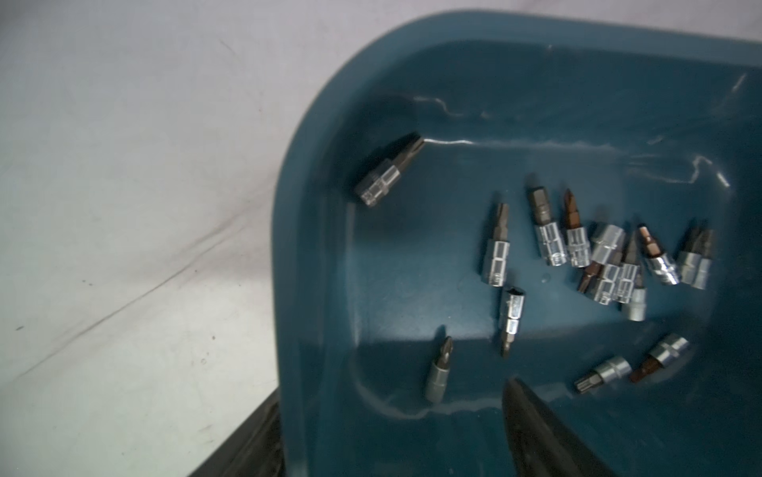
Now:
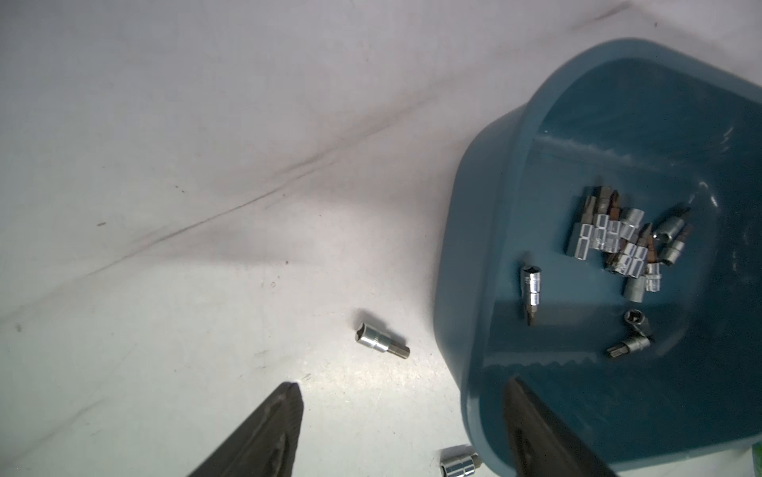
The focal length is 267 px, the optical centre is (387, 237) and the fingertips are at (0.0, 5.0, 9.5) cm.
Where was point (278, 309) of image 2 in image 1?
[214, 385]
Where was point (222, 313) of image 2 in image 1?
[158, 395]
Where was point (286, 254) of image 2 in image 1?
[211, 330]
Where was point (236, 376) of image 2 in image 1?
[185, 452]
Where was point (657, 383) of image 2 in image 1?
[653, 417]
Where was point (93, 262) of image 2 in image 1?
[20, 364]
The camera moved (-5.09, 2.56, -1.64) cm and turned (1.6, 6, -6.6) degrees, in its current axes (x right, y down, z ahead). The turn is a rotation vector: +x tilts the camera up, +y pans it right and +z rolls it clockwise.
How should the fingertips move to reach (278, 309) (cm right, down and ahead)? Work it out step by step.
Same point in image 1: (214, 385)
Lens distortion: small
Without the rotation = (214, 385) rotated by (-1.6, -6, 6.6) degrees = (149, 383)
Parallax in x = 149 - 278 = -129 px
Pixels from centre = 149 - 387 = -238 px
Depth = (focal length · move right - pixels from centre · move ahead) / parallax = (267 · (-5.09) - (-238) · (-1.64)) / (-129) = (-1359.03 - 390.32) / (-129) = -1749.35 / (-129) = 13.6 cm
Right of the camera ≈ -5.6 cm
Down from the camera ≈ 3.4 cm
From the fingertips = (right, down, depth) - fingertips = (-5.6, 3.4, 13.6) - (0.0, 5.0, 9.5) = (-5.6, -1.6, 4.1) cm
Between the fingers? no
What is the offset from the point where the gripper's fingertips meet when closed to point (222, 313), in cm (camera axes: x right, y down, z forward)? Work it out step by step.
Same point in image 1: (158, 395)
Lens distortion: small
Without the rotation = (158, 395) rotated by (-1.6, -6, 6.6) degrees = (80, 391)
Parallax in x = 80 - 222 = -142 px
Pixels from centre = 80 - 387 = -307 px
Depth = (focal length · move right - pixels from centre · move ahead) / parallax = (267 · (-5.09) - (-307) · (-1.64)) / (-142) = (-1359.03 - 503.48) / (-142) = -1862.51 / (-142) = 13.1 cm
Right of the camera ≈ -8.1 cm
Down from the camera ≈ 3.5 cm
From the fingertips = (right, down, depth) - fingertips = (-8.1, 3.5, 13.1) - (0.0, 5.0, 9.5) = (-8.1, -1.5, 3.6) cm
Between the fingers? no
